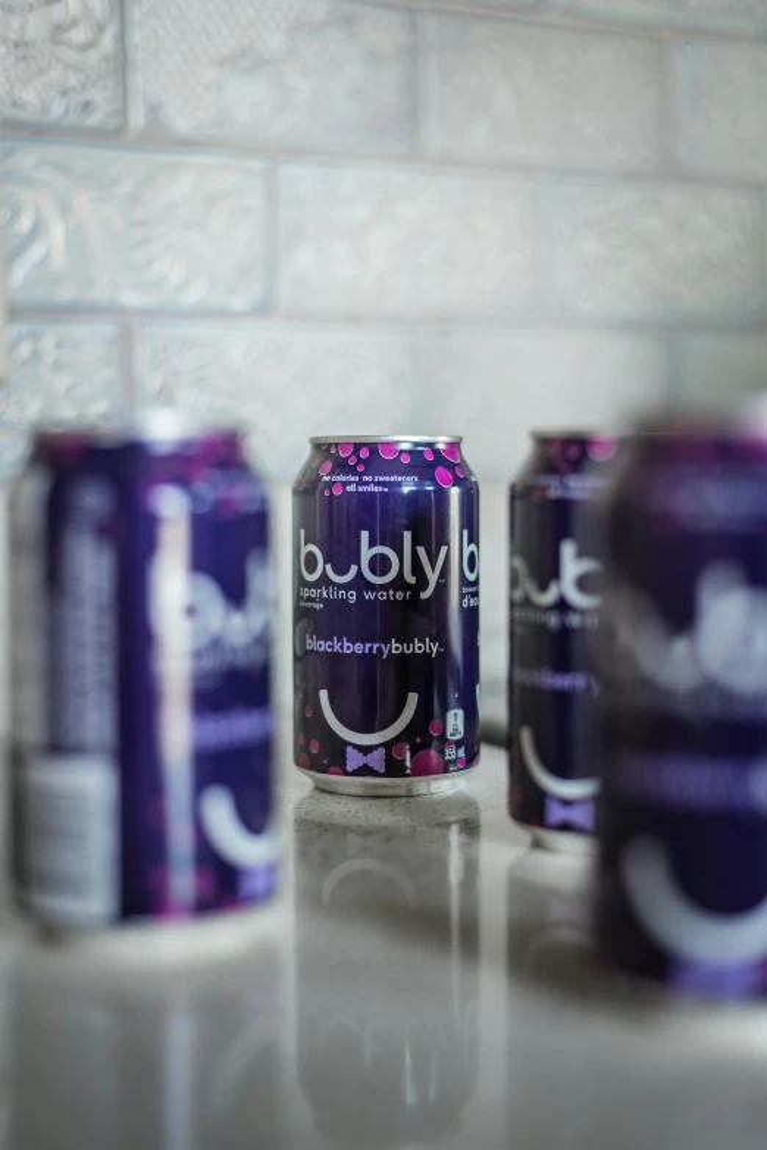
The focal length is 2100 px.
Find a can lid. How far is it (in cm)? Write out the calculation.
Pixel: (140, 427)
Edges: (35, 430), (238, 428)
Size in the image = sqrt((238 - 35)^2 + (430 - 428)^2) = 203 px
True size ≈ 5.1 cm
Depth = focal length * true size / size in the image = 2100 * 5.1 / 203 = 52.8 cm
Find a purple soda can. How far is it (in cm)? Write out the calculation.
Pixel: (140, 677)
Edges: (140, 421), (140, 919)
Size in the image = 919 - 421 = 498 px
True size ≈ 12.5 cm
Depth = focal length * true size / size in the image = 2100 * 12.5 / 498 = 52.7 cm
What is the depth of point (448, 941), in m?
0.56
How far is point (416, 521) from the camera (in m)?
0.67
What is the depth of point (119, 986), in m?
0.53
